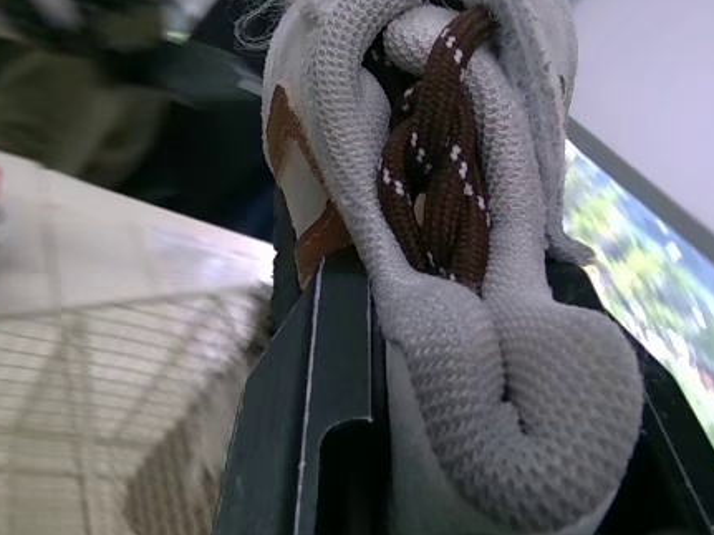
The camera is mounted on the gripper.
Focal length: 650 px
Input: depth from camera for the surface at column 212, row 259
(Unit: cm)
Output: 78.6 cm
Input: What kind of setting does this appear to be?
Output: It looks like an indoor space with a pale surface and a bright window or screen at one side.
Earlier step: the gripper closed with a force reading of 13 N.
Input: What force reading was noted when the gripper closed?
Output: The force reading was 13 N.
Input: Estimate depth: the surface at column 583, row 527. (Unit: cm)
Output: 5.8 cm
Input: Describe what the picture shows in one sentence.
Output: A close-up of a folded light grey mesh item with brown, white-flecked laces tucked inside, held by dark gripper parts against a blurry background.
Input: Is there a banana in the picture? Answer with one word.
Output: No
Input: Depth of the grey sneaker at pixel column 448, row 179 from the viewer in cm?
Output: 7.4 cm
